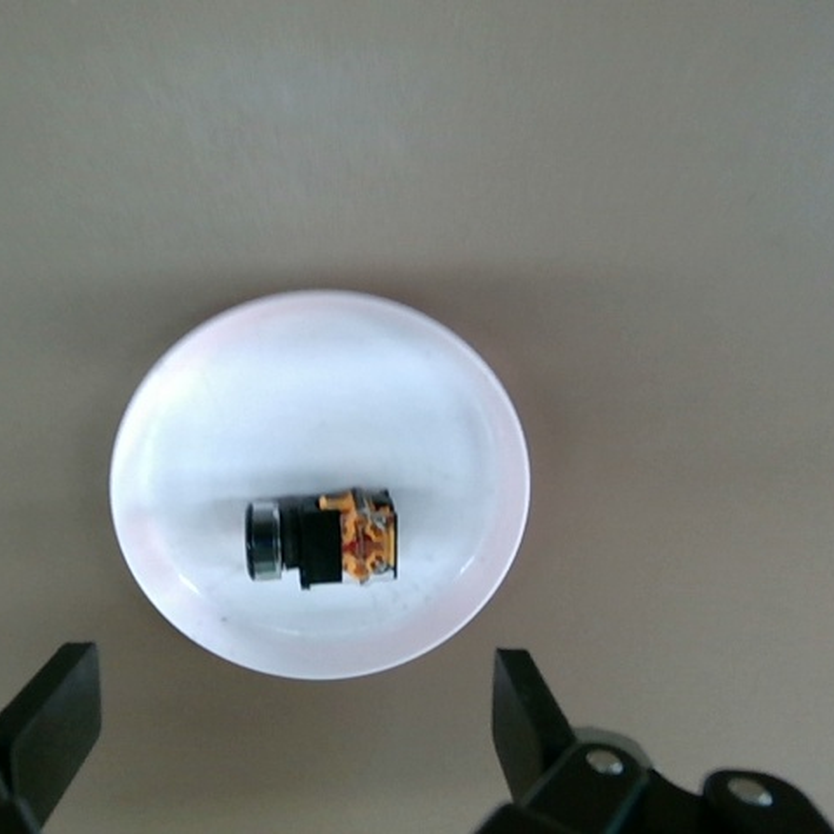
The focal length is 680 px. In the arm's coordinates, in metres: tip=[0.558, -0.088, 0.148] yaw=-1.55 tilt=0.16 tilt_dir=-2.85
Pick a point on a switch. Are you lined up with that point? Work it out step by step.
Switch: pixel (325, 539)
Going straight down, the gripper lands at: (304, 460)
Error right in the picture ≈ 0.008 m
Error up in the picture ≈ -0.027 m
Picture right, in the arm's axes = (cos(yaw), sin(yaw)) = (cos(-1.55), sin(-1.55)) = (0.021, -1.000)
Picture up, in the arm's axes = (-sin(yaw), cos(yaw)) = (1.000, 0.021)
Move = error right × picture right + error up × picture up = 0.008 × (0.021, -1.000) + (-0.027) × (1.000, 0.021) = (-0.027, -0.009) m
Goal = tip + move = (0.558, -0.088) + (-0.027, -0.009) = (0.531, -0.097) m
Length of the move = √((-0.027)² + (-0.009)²) = 0.028 m
Lined up (within 0.02 m)? 0.028 ≥ 0.02, so no
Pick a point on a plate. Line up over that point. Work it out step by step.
Plate: pixel (308, 391)
Going straight down, the gripper lands at: (304, 460)
Error right in the picture ≈ 0.003 m
Error up in the picture ≈ 0.033 m
Picture right, in the arm's axes = (cos(yaw), sin(yaw)) = (cos(-1.55), sin(-1.55)) = (0.021, -1.000)
Picture up, in the arm's axes = (-sin(yaw), cos(yaw)) = (1.000, 0.021)
Move = error right × picture right + error up × picture up = 0.003 × (0.021, -1.000) + 0.033 × (1.000, 0.021) = (0.033, -0.002) m
Goal = tip + move = (0.558, -0.088) + (0.033, -0.002) = (0.591, -0.090) m
Length of the move = √(0.033² + (-0.002)²) = 0.033 m
Lined up already (within 0.02 m)? 0.033 ≥ 0.02, so no
